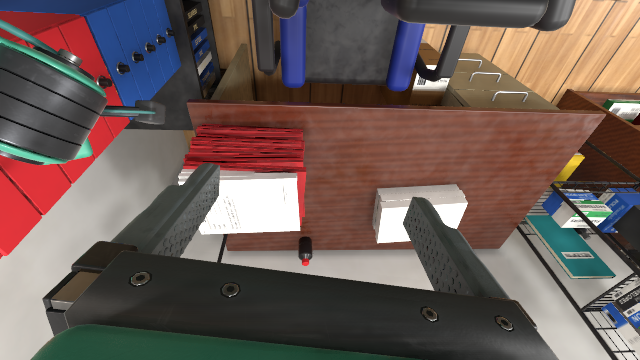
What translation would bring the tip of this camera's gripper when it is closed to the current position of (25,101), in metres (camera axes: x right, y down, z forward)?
(-0.203, -0.064, 0.031)

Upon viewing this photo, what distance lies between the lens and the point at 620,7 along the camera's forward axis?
140.2 centimetres

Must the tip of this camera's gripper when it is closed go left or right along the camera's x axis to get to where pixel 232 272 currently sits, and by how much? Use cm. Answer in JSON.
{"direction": "left", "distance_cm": 2.0}

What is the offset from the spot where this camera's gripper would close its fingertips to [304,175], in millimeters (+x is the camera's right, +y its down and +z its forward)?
(-38, -21, 554)

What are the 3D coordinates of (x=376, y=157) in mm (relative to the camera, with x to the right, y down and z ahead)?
(192, -77, 955)

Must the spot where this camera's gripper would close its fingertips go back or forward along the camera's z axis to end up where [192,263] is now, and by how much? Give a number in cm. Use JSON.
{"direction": "back", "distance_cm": 9.2}

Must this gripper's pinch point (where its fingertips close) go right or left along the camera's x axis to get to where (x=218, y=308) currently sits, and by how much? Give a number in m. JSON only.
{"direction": "left", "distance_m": 0.021}

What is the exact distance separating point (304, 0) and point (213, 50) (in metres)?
1.03

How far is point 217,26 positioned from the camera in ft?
4.50

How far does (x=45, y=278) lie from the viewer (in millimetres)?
804

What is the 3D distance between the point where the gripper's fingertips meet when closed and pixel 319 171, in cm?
82.0

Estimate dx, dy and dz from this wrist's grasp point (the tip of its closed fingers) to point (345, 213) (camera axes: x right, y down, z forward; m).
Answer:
(0.105, 0.126, 0.971)

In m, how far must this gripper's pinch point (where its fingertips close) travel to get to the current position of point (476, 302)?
0.10

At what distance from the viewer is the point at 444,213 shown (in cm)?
100.4

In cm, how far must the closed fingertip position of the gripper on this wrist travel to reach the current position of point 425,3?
22.0

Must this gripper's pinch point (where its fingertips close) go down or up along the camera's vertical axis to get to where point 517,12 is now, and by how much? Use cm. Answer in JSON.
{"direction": "up", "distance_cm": 16.9}

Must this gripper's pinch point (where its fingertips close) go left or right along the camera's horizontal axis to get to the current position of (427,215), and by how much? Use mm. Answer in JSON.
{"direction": "right", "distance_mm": 58}

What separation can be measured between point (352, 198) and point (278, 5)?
800 millimetres

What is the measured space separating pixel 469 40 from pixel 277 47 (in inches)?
42.79

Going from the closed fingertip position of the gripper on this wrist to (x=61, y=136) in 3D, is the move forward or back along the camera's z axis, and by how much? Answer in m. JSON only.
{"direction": "forward", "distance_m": 0.050}
